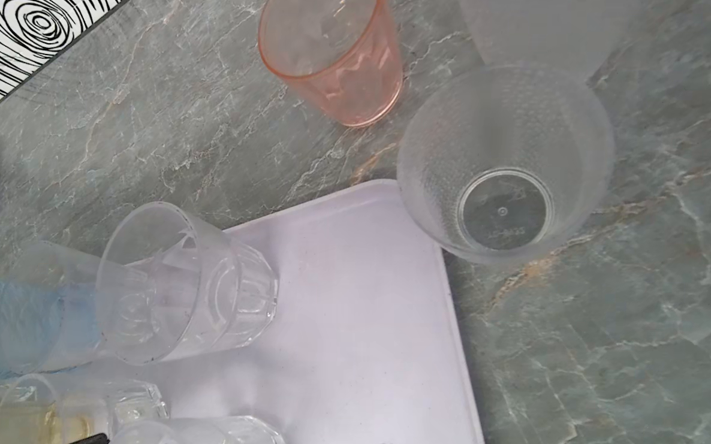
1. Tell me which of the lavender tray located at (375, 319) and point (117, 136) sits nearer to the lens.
The lavender tray located at (375, 319)
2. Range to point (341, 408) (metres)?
0.240 metres
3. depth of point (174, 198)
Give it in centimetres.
33.6 centimetres
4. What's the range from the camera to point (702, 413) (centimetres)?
19.3 centimetres
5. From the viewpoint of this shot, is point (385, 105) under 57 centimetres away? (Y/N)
Y
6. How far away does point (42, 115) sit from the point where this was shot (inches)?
18.0 inches
